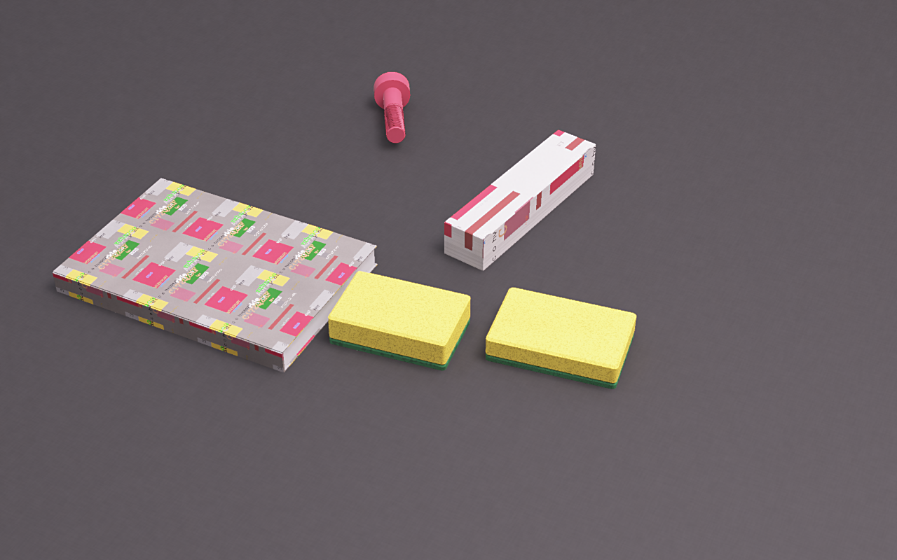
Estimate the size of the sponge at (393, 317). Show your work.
Physical size: about 11.1 cm
Endpoints: (336, 304), (463, 335)
Size in the image = sqrt((463 - 336)^2 + (335 - 304)^2) = 131 px
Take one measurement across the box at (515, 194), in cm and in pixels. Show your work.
Physical size: about 5.6 cm
Endpoints: (500, 176), (539, 221)
Size in the image = sqrt((539 - 500)^2 + (221 - 176)^2) = 60 px
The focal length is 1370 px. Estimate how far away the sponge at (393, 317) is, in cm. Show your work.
Depth = focal length * physical size / size in the image = 1370 * 11.1 / 131 = 116.1 cm
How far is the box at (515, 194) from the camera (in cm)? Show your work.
Depth = focal length * physical size / size in the image = 1370 * 5.6 / 60 = 127.9 cm
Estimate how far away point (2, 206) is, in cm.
132.2
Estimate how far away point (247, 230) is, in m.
1.257
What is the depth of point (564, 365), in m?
1.128
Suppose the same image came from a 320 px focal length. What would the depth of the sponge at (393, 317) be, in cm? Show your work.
Depth = focal length * physical size / size in the image = 320 * 11.1 / 131 = 27.1 cm
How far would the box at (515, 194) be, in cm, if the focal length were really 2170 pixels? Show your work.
Depth = focal length * physical size / size in the image = 2170 * 5.6 / 60 = 202.5 cm
